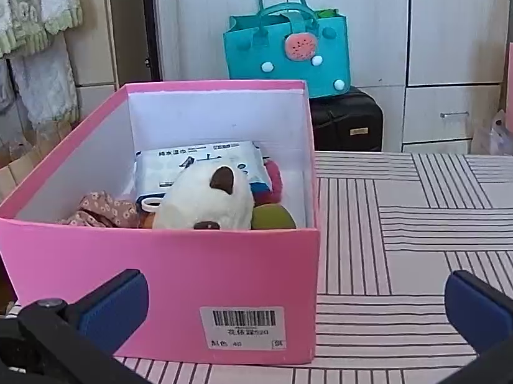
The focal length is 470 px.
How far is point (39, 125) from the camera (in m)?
1.21
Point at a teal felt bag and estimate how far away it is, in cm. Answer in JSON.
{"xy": [290, 40], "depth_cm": 104.1}
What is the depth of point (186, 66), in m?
1.23
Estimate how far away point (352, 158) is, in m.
0.57
